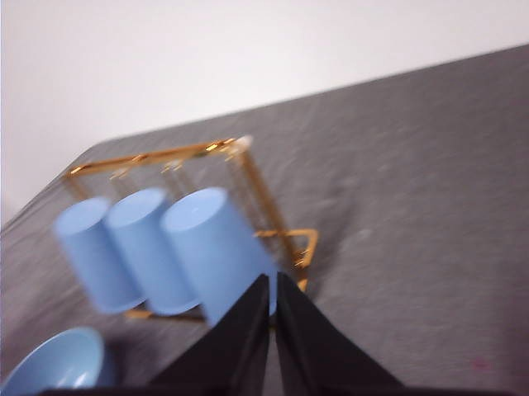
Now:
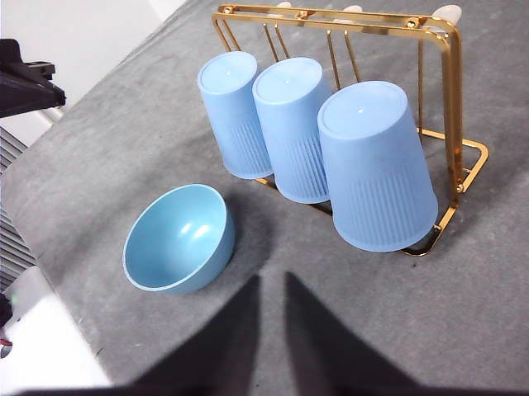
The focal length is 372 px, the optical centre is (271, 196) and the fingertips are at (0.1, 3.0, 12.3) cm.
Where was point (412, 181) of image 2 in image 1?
[253, 254]
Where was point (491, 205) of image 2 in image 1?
[328, 270]
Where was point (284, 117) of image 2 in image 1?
[140, 234]
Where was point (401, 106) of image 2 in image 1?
[222, 197]
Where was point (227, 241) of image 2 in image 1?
[109, 379]
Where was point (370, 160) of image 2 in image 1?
[213, 240]
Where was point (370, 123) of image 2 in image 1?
[203, 213]
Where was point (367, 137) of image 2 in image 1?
[203, 222]
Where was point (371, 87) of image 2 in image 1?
[200, 192]
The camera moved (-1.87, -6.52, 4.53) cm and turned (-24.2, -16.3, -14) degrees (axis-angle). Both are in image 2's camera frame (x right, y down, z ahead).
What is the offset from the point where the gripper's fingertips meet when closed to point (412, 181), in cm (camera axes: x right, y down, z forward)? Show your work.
Same point in image 1: (253, 254)
Lens distortion: small
Corrected for the turn = (253, 254) rotated by (24.2, 16.3, 14) degrees = (368, 101)
Disparity in y = 101 - 181 = -80 px
Pixels from centre = 101 - 196 = -95 px
Depth = (focal length · move down - pixels from centre · move ahead) / disparity = (372 · (-6.52) - (-95) · 4.53) / (-80) = (-2425.44 - (-430.35)) / (-80) = -1995.09 / (-80) = 24.9 cm
Right of the camera = (x - centre x) · depth / focal length = (412 - 271) · 24.9 / 372 = 9.4 cm
Down from the camera = (y - centre y) · depth / focal length = (181 - 196) · 24.9 / 372 = -1.0 cm
From the fingertips = (right, down, depth) - fingertips = (9.4, -1.0, 24.9) - (0.1, 3.0, 12.3) = (9.3, -4.0, 12.6) cm
Between the fingers? no
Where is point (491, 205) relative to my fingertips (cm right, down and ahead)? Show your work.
Same point in image 1: (328, 270)
Lens distortion: small
Corrected for the turn = (328, 270) rotated by (24.2, 16.3, 14) degrees = (443, 137)
Disparity in y = 137 - 205 = -68 px
Pixels from centre = 137 - 196 = -59 px
Depth = (focal length · move down - pixels from centre · move ahead) / disparity = (372 · (-6.52) - (-59) · 4.53) / (-68) = (-2425.44 - (-267.27)) / (-68) = -2158.17 / (-68) = 31.7 cm
Right of the camera = (x - centre x) · depth / focal length = (491 - 271) · 31.7 / 372 = 18.7 cm
Down from the camera = (y - centre y) · depth / focal length = (205 - 196) · 31.7 / 372 = 0.8 cm
From the fingertips = (right, down, depth) - fingertips = (18.7, 0.8, 31.7) - (0.1, 3.0, 12.3) = (18.6, -2.2, 19.4) cm
Between the fingers? no
